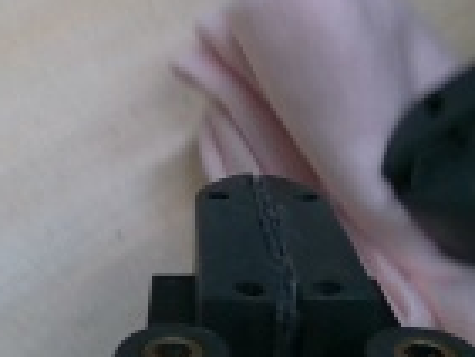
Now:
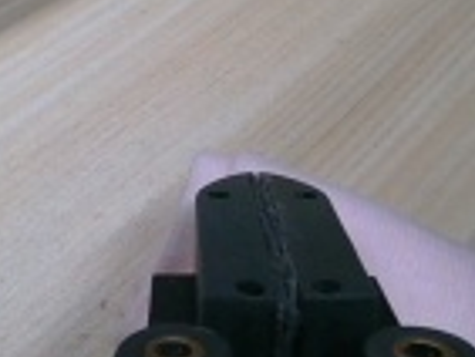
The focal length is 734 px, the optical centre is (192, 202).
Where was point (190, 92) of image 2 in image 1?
out of view
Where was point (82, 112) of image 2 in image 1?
out of view
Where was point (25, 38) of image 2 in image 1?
out of view
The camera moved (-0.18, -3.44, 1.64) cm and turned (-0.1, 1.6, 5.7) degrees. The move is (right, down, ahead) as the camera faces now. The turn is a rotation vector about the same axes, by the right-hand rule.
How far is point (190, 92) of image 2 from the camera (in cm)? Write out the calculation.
In image 1: out of view, so can't triangulate
Depth: about 15.8 cm
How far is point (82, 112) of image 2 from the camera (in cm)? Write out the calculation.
In image 1: out of view, so can't triangulate
Depth: about 15.0 cm
